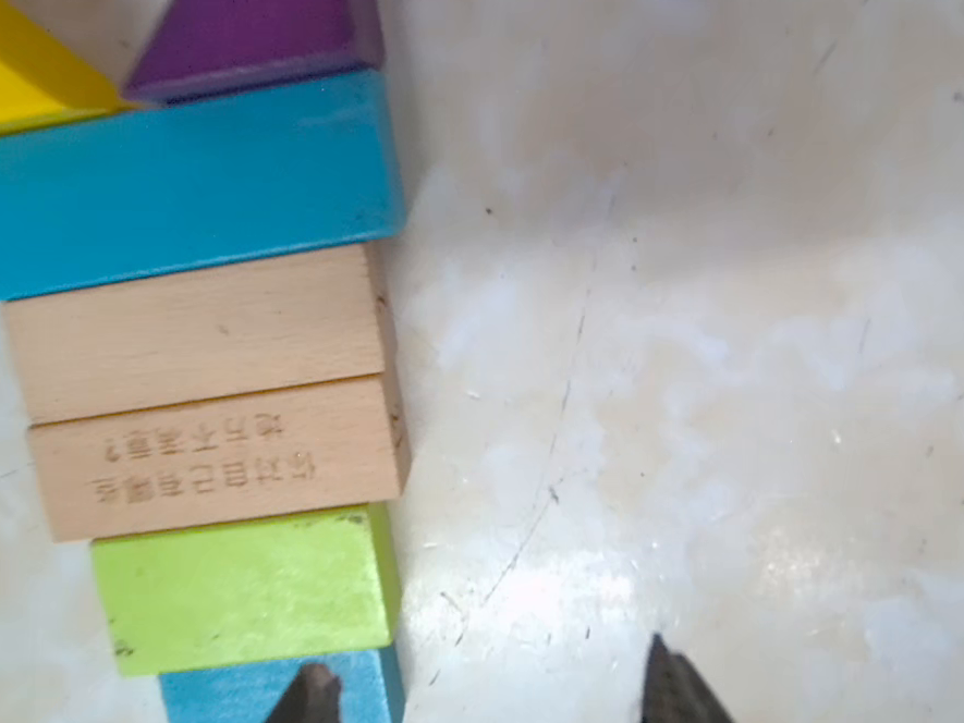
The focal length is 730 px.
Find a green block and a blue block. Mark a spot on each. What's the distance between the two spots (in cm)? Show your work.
Green block: at (287, 586), depth ≈ 15.2 cm
Blue block: at (265, 173), depth ≈ 13.8 cm
Gap across the image ≈ 7.8 cm
Depth gap = 15.2 − 13.8 = 1.4 cm
Total distance = √(gap across the image² + depth gap²) = √(7.8² + 1.4²) = 7.9 cm
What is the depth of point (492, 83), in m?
0.148
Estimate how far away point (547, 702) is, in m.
0.171
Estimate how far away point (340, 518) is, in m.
0.149
